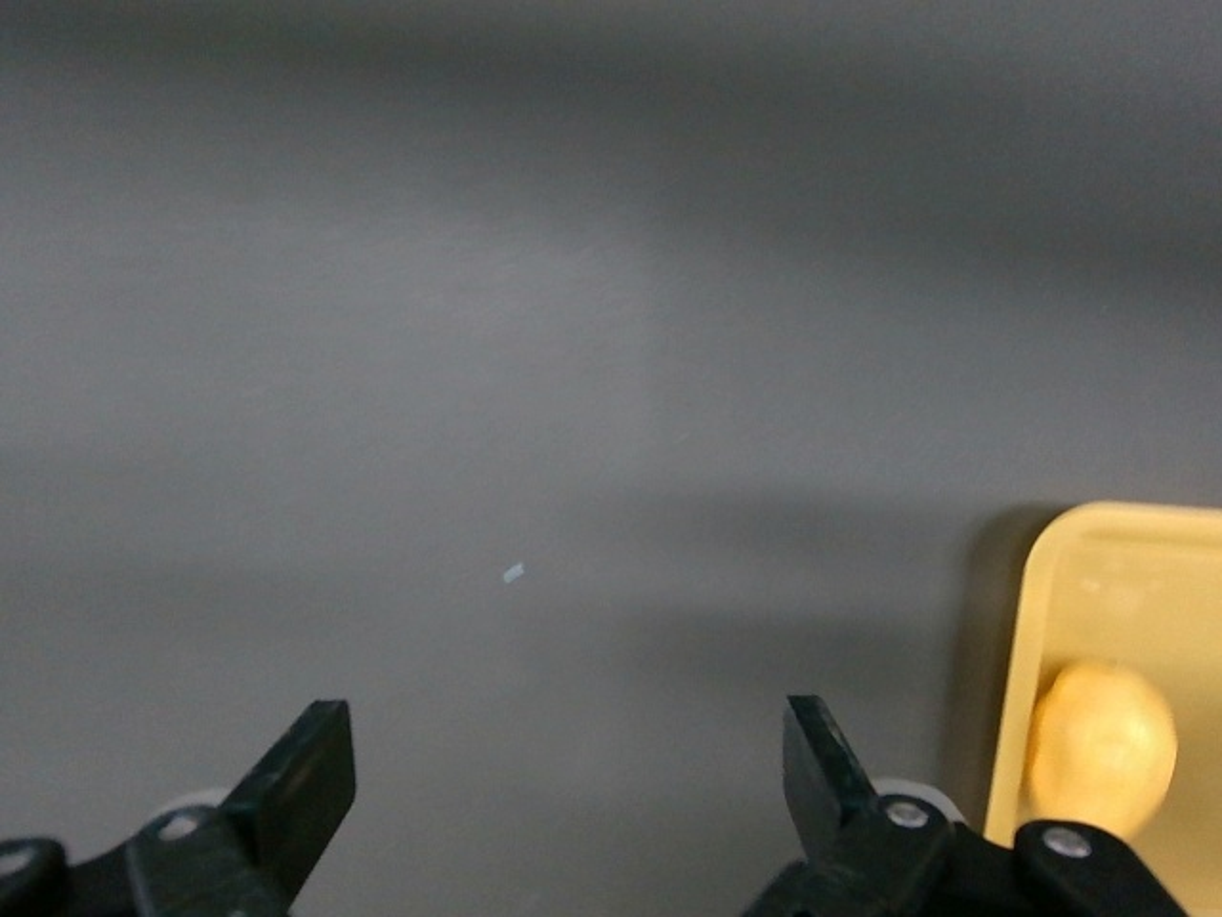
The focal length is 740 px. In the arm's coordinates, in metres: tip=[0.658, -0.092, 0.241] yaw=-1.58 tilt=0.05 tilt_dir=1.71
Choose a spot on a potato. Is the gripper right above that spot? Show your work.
Potato: at (1102, 744)
Spot straight below the gripper: (621, 537)
Offset right in the image ≈ 0.239 m
Offset up in the image ≈ -0.099 m
Image right, in the arm's axes = (cos(yaw), sin(yaw)) = (cos(-1.58), sin(-1.58)) = (-0.009, -1.000)
Image up, in the arm's axes = (-sin(yaw), cos(yaw)) = (1.000, -0.009)
Move = offset right · image right + offset up · image up = 0.239 · (-0.009, -1.000) + (-0.099) · (1.000, -0.009) = (-0.101, -0.238) m
Target = tip + move = (0.658, -0.092) + (-0.101, -0.238) = (0.557, -0.330) m
Distance to move = √((-0.101)² + (-0.238)²) = 0.259 m
Lined up (within 0.02 m)? 0.259 ≥ 0.02, so no
